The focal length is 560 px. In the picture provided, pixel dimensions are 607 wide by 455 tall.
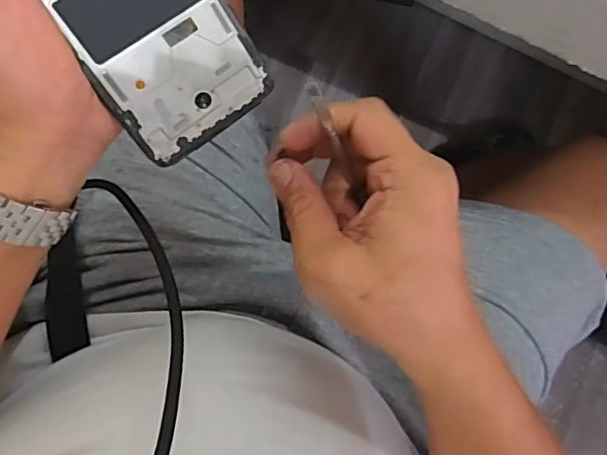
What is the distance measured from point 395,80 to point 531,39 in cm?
69.1

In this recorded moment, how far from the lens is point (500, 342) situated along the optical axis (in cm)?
47.6

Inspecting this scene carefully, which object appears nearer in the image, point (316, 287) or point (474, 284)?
point (316, 287)

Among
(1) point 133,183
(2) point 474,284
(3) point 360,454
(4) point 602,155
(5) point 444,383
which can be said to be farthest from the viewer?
(4) point 602,155

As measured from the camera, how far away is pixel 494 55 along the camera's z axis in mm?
1058

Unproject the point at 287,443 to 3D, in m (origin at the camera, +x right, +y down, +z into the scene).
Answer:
(-0.007, 0.107, 0.300)

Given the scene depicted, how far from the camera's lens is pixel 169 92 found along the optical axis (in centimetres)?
26.3

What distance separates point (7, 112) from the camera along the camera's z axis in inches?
8.73

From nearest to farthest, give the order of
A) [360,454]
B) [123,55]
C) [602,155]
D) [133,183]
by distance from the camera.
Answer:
[123,55] → [360,454] → [133,183] → [602,155]

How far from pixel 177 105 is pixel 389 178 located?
0.352 ft

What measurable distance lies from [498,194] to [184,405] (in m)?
0.396

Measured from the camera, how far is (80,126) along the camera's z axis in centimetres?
24.5

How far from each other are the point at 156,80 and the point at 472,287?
339 millimetres

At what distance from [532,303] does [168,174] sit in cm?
32.4

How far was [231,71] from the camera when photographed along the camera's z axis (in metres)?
0.272

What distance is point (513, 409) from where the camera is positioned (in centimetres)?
29.3

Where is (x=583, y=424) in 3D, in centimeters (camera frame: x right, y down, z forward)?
(57.5, 39.8, 117.1)

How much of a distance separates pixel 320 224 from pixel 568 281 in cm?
33.1

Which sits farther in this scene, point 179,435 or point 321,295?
point 179,435

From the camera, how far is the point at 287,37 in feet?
3.312

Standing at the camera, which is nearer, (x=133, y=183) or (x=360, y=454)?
(x=360, y=454)

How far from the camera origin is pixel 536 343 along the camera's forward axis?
1.590 ft

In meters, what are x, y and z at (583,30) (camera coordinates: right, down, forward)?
(0.194, -0.137, 0.361)
